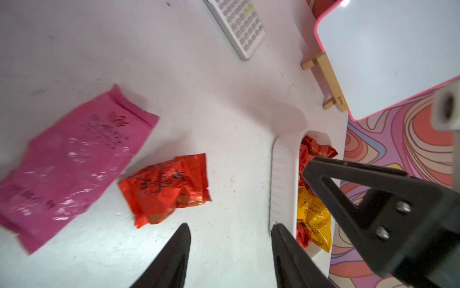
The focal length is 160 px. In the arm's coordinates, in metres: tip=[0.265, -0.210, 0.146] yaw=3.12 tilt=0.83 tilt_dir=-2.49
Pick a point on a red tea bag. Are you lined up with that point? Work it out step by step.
Red tea bag: at (165, 188)
Spot straight below the gripper: (171, 194)
Offset right in the image ≈ -0.006 m
Offset up in the image ≈ 0.006 m
Image right, in the arm's axes = (cos(yaw), sin(yaw)) = (cos(3.12), sin(3.12)) = (-1.000, 0.022)
Image up, in the arm's axes = (-sin(yaw), cos(yaw)) = (-0.022, -1.000)
Move = offset right × image right + offset up × image up = -0.006 × (-1.000, 0.022) + 0.006 × (-0.022, -1.000) = (0.006, -0.006) m
New position = tip + move = (0.265, -0.210) + (0.006, -0.006) = (0.271, -0.216) m
Length of the move = √(0.006² + (-0.006)²) = 0.008 m
Lined up (within 0.02 m)? 0.008 < 0.02, so yes
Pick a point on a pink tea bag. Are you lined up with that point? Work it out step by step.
Pink tea bag: at (72, 165)
Spot straight below the gripper: (171, 194)
Offset right in the image ≈ -0.076 m
Offset up in the image ≈ 0.034 m
Image right, in the arm's axes = (cos(yaw), sin(yaw)) = (cos(3.12), sin(3.12)) = (-1.000, 0.022)
Image up, in the arm's axes = (-sin(yaw), cos(yaw)) = (-0.022, -1.000)
Move = offset right × image right + offset up × image up = -0.076 × (-1.000, 0.022) + 0.034 × (-0.022, -1.000) = (0.075, -0.036) m
New position = tip + move = (0.265, -0.210) + (0.075, -0.036) = (0.340, -0.246) m
Length of the move = √(0.075² + (-0.036)²) = 0.083 m
Lined up (within 0.02 m)? 0.083 ≥ 0.02, so no
